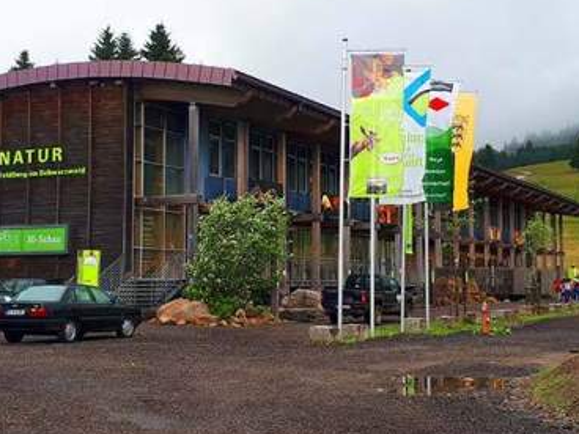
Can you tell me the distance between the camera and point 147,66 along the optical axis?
126 ft

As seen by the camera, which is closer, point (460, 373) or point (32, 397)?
point (32, 397)

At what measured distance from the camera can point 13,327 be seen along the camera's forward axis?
76.9 feet

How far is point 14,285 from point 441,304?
885 inches

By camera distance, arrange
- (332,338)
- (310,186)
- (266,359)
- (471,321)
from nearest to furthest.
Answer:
(266,359)
(332,338)
(471,321)
(310,186)

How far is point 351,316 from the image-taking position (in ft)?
120

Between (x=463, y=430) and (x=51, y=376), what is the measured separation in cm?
774

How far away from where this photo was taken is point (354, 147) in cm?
2614

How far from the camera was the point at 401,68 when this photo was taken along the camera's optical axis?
83.8 ft

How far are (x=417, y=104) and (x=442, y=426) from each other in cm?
1587

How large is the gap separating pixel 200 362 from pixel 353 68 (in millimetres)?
10180

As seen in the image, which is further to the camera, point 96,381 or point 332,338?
point 332,338

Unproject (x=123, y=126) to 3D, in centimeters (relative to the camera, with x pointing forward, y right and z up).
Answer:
(3921, -670, 365)

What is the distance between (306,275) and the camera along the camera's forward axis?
47.4 m

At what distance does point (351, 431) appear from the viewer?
10.8 meters

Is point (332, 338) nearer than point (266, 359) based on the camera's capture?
No

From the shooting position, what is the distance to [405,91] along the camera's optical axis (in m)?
25.8

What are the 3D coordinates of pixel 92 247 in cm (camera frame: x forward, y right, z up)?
(3946, -799, -124)

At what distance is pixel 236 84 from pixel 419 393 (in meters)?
24.7

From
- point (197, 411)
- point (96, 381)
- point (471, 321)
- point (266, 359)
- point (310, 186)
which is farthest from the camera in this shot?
point (310, 186)

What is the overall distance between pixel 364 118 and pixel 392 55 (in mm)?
1810

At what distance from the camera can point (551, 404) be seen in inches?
500

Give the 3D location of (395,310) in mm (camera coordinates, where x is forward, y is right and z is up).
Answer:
(40304, 4362, -3839)
